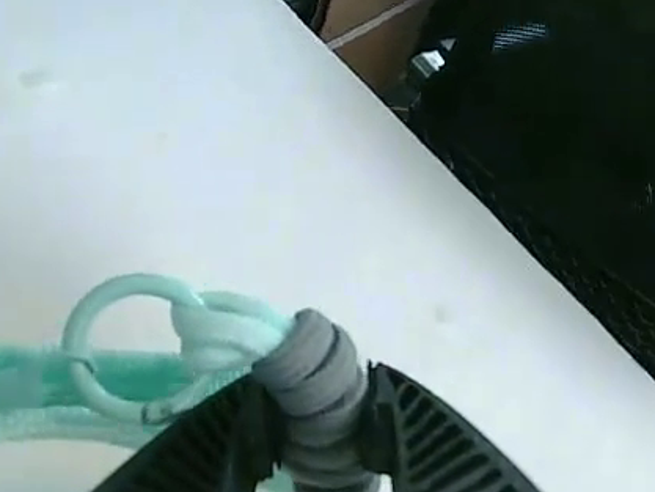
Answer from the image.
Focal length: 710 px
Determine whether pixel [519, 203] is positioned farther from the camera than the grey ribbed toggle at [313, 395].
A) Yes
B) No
A

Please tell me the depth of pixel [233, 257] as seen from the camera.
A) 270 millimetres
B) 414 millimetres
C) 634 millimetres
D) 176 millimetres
B

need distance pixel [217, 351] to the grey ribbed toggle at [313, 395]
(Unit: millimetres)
19 millimetres

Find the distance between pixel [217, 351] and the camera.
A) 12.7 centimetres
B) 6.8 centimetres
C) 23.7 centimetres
A

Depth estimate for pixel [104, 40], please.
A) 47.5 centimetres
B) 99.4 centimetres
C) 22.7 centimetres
A

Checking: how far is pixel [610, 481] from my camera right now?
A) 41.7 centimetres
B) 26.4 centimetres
A

